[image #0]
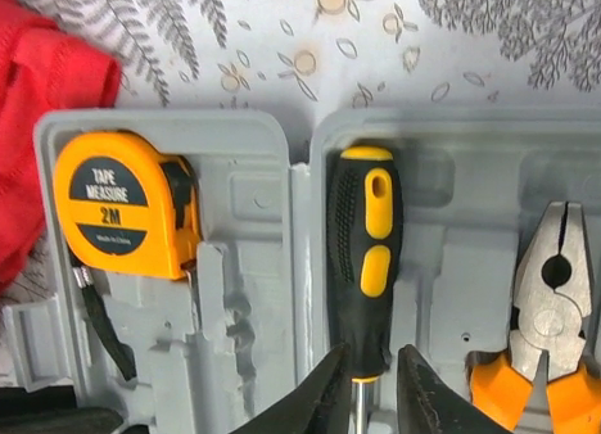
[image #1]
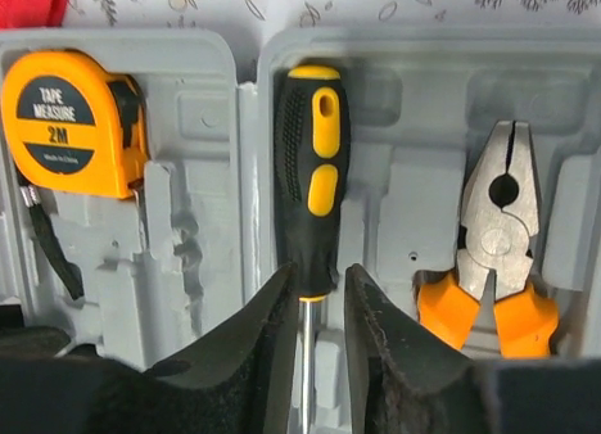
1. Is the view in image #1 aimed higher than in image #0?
no
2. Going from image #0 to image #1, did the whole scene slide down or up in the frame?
up
